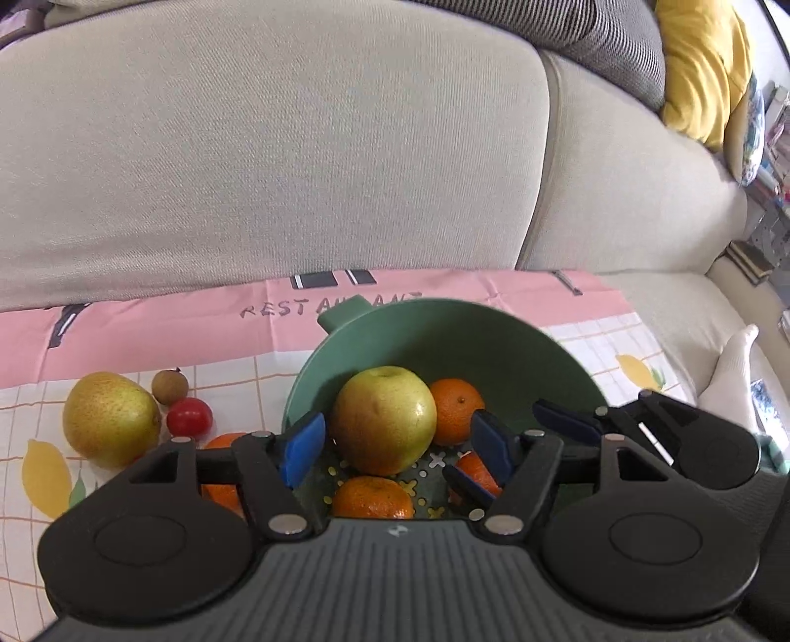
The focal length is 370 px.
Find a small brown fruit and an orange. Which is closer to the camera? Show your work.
Small brown fruit: at (168, 386), depth ≈ 21.0 cm
Orange: at (456, 397), depth ≈ 23.5 cm
Comparison: 21.0 < 23.5
Answer: small brown fruit
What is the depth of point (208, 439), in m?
0.21
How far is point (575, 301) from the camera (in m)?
0.41
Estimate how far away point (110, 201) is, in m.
0.24
